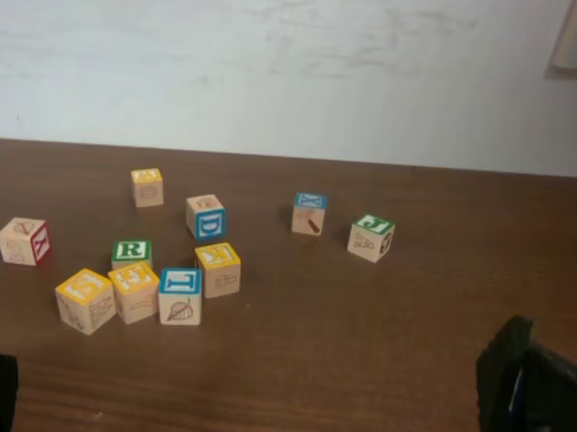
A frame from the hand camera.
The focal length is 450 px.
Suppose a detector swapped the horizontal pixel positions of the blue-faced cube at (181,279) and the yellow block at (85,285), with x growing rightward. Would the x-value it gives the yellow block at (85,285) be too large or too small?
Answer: Too large.
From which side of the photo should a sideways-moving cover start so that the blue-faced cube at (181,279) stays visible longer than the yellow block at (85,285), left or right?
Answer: Left.
